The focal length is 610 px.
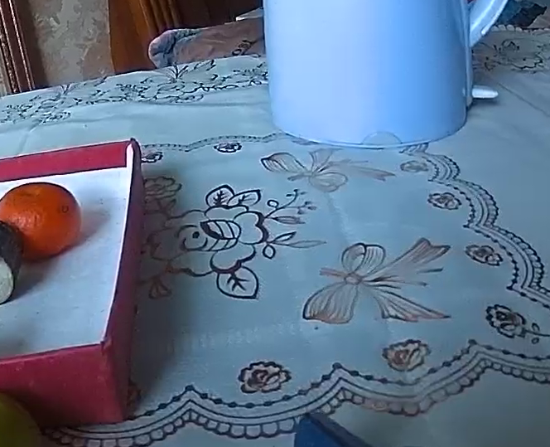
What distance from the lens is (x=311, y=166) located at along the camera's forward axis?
1.229 feet

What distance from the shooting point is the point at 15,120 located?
21.13 inches

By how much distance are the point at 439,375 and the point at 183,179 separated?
0.706 ft

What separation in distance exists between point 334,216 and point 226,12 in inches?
45.90

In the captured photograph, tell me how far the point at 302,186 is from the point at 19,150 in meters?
0.243

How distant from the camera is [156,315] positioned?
0.821 ft

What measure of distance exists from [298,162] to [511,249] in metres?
0.149

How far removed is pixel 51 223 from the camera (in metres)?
0.280

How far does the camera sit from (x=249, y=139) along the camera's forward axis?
431mm

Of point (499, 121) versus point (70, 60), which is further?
point (70, 60)

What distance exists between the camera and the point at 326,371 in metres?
0.212

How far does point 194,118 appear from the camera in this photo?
1.583ft

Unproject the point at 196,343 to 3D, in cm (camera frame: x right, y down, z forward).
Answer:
(-2.9, 4.6, 23.3)

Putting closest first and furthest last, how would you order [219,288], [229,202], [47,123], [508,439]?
1. [508,439]
2. [219,288]
3. [229,202]
4. [47,123]

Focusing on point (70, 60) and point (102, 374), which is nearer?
point (102, 374)

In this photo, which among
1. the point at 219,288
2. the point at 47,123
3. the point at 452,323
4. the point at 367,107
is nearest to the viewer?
the point at 452,323

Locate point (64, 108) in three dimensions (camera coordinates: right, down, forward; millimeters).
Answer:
(-197, -112, 558)

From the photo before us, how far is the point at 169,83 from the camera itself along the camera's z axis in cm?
60.2

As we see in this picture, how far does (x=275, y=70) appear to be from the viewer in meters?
0.436

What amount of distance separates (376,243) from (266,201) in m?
0.075

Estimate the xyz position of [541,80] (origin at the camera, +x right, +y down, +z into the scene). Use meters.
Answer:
(0.257, -0.134, 0.535)

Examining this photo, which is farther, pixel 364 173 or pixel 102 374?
pixel 364 173

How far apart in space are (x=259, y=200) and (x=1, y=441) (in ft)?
0.691
